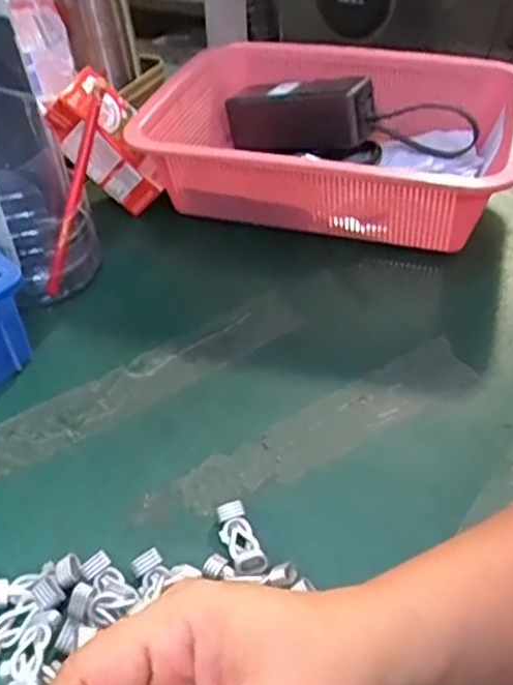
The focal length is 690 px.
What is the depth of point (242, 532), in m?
0.345
